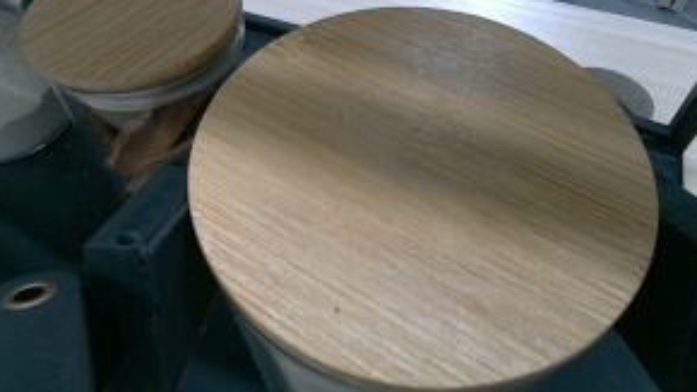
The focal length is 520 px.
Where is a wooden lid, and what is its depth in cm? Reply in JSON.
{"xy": [424, 191], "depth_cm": 6.4}
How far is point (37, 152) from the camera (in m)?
0.239
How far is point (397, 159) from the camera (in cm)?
6.6
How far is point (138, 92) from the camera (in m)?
0.147
